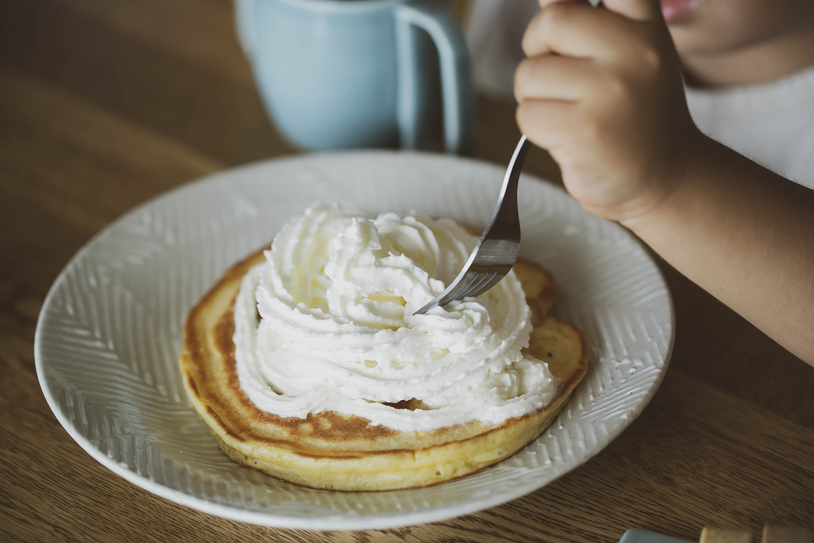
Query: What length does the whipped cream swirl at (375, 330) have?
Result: 10.7 centimeters.
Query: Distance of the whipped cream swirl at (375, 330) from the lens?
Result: 28.9 centimeters.
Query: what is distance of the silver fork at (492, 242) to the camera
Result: 29.6 centimeters.
